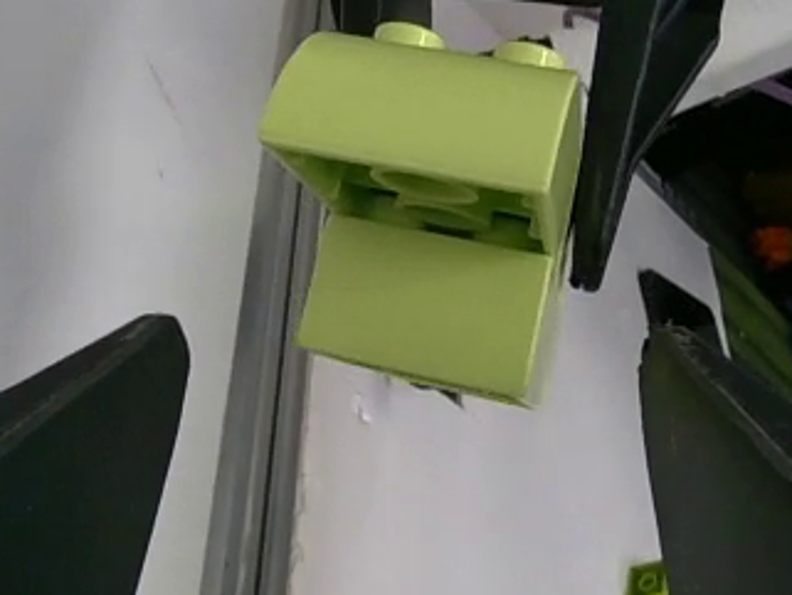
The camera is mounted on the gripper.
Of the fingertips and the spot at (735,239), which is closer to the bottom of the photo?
the fingertips
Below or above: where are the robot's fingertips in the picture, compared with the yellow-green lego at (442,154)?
below
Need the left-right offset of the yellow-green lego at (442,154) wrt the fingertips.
right by 7 mm
